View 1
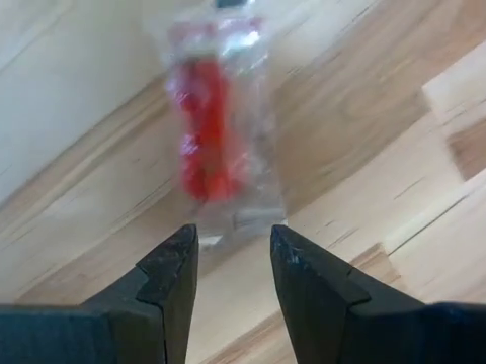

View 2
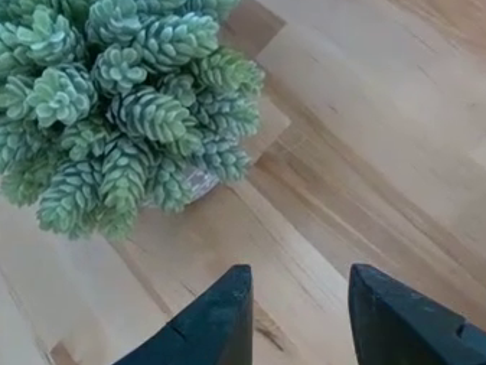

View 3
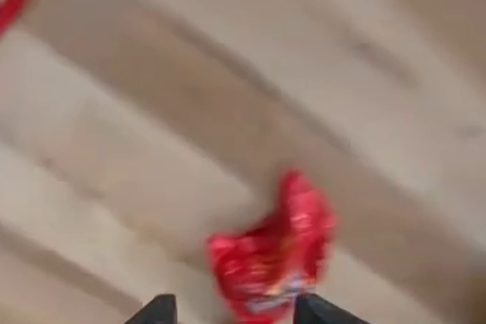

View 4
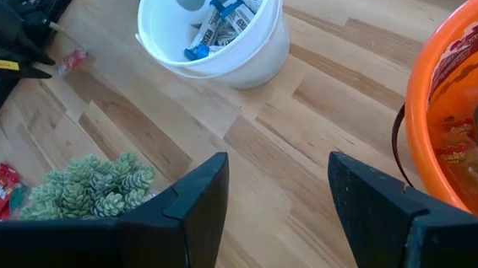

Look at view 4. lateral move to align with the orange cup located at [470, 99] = right 17.3 centimetres
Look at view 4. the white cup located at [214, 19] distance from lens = 34.1 centimetres
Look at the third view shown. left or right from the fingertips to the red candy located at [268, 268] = right
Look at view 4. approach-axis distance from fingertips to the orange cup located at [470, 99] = 12.7 centimetres
